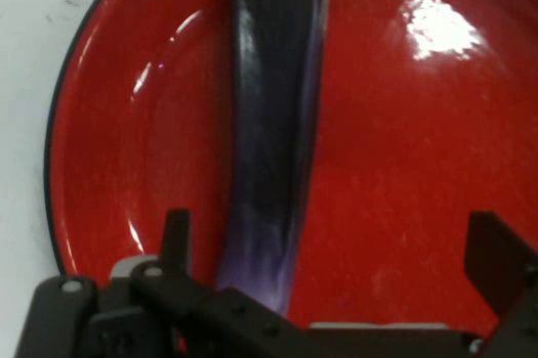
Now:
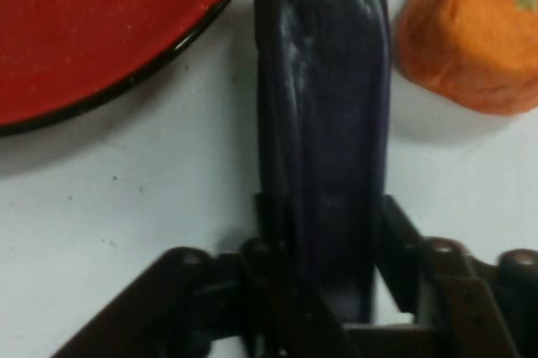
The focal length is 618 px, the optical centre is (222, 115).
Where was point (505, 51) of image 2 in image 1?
out of view
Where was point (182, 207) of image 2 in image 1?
out of view
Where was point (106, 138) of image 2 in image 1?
out of view
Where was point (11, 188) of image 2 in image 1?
out of view
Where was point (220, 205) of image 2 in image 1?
out of view
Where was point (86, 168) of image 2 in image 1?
out of view
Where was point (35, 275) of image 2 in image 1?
out of view
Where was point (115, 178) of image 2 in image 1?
out of view
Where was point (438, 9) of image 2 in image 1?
out of view
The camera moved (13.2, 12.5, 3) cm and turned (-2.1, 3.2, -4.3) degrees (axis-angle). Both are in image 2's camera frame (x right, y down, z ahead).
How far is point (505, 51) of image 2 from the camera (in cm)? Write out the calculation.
Same point in image 1: out of view, so can't triangulate
Estimated depth ≈ 17.6 cm
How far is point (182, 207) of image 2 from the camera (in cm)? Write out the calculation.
Same point in image 1: out of view, so can't triangulate
Estimated depth ≈ 23.2 cm
